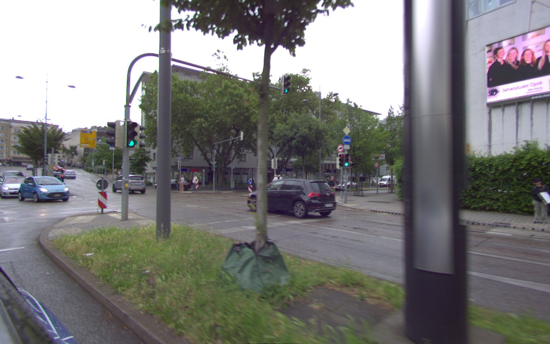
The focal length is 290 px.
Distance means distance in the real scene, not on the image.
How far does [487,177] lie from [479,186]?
0.53m

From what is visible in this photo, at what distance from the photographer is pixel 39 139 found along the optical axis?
3046 cm

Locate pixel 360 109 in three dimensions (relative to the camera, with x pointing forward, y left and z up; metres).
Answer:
(24.24, -7.58, 5.08)

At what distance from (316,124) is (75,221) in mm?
21876

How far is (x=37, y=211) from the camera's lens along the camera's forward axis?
12439 millimetres

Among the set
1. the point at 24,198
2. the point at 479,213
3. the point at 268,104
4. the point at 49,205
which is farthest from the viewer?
the point at 24,198

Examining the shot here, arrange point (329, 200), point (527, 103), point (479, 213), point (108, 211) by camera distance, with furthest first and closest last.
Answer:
point (527, 103) → point (479, 213) → point (108, 211) → point (329, 200)

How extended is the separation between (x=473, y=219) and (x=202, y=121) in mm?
26940

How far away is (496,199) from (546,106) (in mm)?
17655

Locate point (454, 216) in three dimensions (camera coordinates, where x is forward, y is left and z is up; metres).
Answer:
(11.99, -7.71, -1.84)

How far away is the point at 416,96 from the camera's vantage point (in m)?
2.10

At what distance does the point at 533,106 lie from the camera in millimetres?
24236

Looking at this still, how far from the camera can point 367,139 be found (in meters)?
23.7

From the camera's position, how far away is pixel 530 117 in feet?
80.0

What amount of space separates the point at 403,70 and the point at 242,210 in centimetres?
1145

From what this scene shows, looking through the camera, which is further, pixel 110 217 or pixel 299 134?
pixel 299 134

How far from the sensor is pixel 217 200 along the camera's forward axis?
18.7 meters

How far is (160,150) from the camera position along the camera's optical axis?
19.2ft

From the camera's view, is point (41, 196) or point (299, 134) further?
point (299, 134)

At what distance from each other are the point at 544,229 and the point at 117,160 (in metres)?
62.8

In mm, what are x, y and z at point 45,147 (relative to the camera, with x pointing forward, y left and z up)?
(27739, 21854, 2207)

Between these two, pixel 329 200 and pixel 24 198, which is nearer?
pixel 329 200

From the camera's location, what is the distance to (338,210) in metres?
10.4
